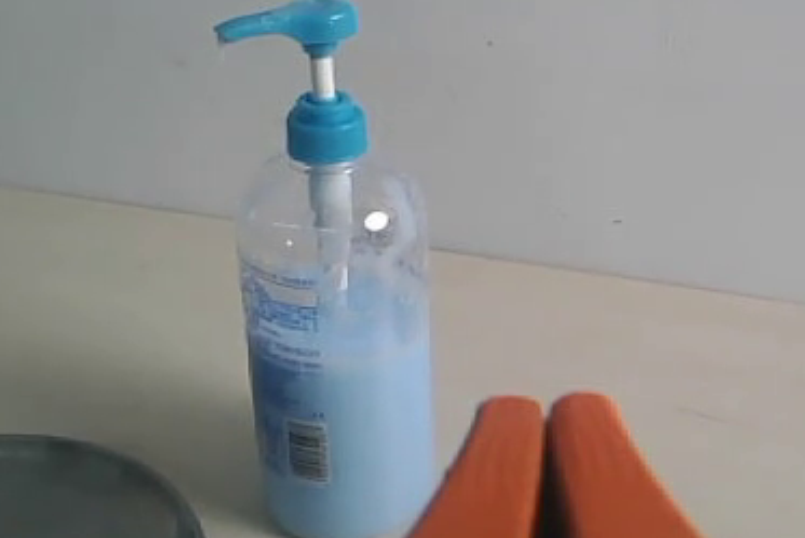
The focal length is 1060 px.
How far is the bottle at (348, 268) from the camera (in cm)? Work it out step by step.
Real span: about 8.4 cm
Edges: (240, 279), (427, 261)
Span in the image = sqrt((427 - 240)^2 + (279 - 261)^2) = 188 px
Depth = focal length * real span / span in the image = 1060 * 8.4 / 188 = 47.4 cm
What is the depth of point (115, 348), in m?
0.674
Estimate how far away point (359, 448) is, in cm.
50.3
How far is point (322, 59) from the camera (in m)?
0.454
